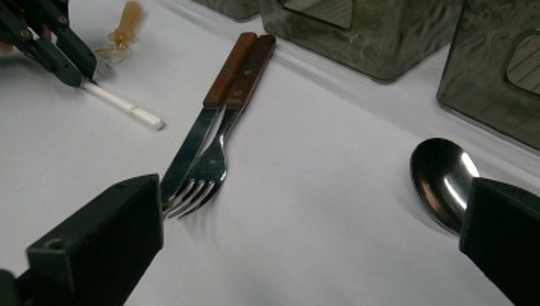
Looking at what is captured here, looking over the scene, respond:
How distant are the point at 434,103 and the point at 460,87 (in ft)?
0.078

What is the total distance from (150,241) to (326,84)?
19.4cm

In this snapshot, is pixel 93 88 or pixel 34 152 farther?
pixel 93 88

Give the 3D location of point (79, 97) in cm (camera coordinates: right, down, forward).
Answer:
(-16.4, -4.8, 28.8)

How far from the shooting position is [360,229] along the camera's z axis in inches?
6.28

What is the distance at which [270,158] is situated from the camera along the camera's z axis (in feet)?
0.666

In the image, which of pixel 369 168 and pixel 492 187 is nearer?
pixel 492 187

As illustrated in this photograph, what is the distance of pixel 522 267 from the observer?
0.066 m

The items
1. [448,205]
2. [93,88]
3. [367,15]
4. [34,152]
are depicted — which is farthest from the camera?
[93,88]

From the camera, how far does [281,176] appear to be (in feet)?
0.627

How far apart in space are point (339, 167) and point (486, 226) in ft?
0.380

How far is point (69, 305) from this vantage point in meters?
0.059

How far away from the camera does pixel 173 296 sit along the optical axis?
150mm

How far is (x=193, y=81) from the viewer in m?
0.280

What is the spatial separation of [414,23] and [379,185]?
118 mm

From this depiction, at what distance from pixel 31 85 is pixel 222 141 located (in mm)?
229

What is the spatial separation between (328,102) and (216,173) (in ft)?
0.311

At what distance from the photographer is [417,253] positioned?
0.147 metres

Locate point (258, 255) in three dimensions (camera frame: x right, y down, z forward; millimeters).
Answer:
(-5, 50, 158)

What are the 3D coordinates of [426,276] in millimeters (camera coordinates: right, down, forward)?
(68, 53, 139)

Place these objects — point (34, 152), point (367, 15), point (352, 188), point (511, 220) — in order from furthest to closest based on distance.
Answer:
point (34, 152) → point (367, 15) → point (352, 188) → point (511, 220)

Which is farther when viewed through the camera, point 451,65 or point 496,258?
point 451,65

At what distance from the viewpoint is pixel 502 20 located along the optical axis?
0.516 ft
